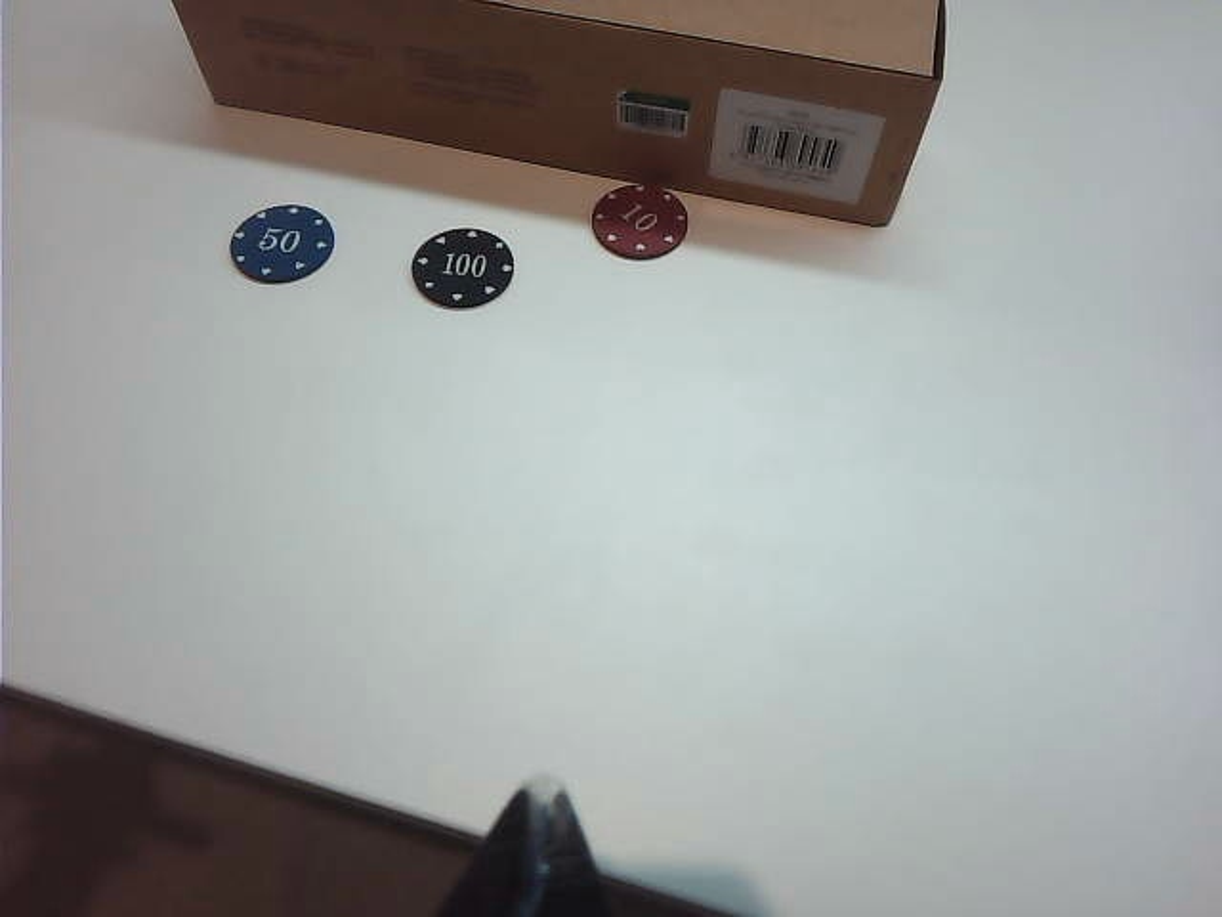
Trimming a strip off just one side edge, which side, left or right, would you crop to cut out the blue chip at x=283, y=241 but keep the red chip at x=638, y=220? left
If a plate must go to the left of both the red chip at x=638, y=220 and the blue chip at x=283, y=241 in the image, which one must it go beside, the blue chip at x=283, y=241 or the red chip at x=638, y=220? the blue chip
